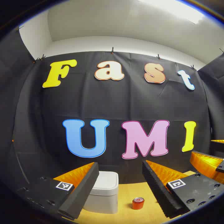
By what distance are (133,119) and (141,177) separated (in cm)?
54.9

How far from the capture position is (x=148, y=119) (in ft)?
2.190

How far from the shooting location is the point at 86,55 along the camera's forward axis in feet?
2.468

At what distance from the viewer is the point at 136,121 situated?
2.172ft

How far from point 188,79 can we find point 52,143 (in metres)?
1.372

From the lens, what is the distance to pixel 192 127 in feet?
2.090

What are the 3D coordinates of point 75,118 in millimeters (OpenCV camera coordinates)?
(-259, 50, 676)

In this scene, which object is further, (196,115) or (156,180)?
(196,115)

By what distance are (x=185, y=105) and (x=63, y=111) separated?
3.207ft

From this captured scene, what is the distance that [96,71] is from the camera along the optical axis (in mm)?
726

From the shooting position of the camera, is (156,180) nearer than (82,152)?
Yes

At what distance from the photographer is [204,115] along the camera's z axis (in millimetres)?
645

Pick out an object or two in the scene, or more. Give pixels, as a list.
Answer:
- red pop can (138, 203)
- wooden tabletop (129, 193)
- white desktop garbage bin (104, 193)

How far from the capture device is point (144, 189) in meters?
0.513

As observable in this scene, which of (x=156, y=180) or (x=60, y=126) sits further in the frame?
(x=60, y=126)

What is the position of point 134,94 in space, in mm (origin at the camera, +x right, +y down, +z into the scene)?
(156, -145, 694)

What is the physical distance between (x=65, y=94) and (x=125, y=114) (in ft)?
1.614

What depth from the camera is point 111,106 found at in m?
0.685
